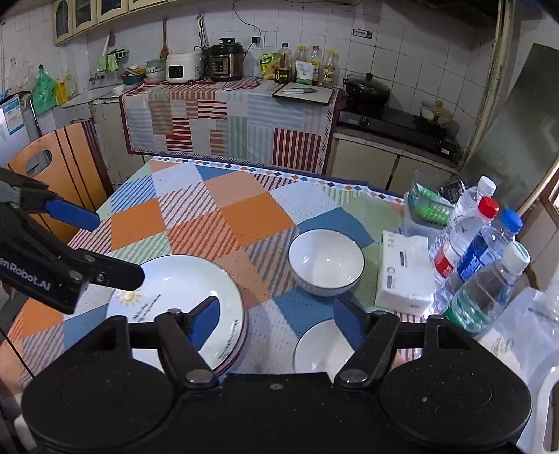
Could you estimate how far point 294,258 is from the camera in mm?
392

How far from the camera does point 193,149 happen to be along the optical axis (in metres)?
1.442

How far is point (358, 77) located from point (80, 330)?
1548 millimetres

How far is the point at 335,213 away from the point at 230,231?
0.219 m

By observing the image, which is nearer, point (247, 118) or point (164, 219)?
point (164, 219)

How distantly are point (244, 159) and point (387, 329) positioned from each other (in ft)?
4.669

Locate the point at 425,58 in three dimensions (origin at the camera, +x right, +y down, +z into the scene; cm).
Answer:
(85.2, -105.1, 100.7)

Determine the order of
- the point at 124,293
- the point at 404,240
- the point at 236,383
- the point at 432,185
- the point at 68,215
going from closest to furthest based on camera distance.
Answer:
the point at 236,383 → the point at 68,215 → the point at 124,293 → the point at 404,240 → the point at 432,185

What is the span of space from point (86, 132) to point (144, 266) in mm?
542

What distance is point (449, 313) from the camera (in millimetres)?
255

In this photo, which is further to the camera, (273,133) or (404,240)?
(273,133)

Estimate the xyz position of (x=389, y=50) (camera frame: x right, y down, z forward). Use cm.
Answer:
(64.9, -109.1, 106.0)

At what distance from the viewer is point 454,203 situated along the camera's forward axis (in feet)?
1.471

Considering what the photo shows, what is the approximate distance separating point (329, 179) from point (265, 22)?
1270 millimetres

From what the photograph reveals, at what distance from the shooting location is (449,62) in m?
0.955

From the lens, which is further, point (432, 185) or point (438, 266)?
point (432, 185)

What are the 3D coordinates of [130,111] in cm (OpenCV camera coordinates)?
(-91.3, -84.6, 133.4)

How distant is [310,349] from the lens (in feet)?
0.985

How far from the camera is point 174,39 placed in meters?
1.287

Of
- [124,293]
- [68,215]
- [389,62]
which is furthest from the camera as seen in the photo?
[389,62]

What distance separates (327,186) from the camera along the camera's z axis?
1.978 feet

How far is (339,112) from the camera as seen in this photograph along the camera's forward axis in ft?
3.621

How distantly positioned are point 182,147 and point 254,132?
48.5 centimetres
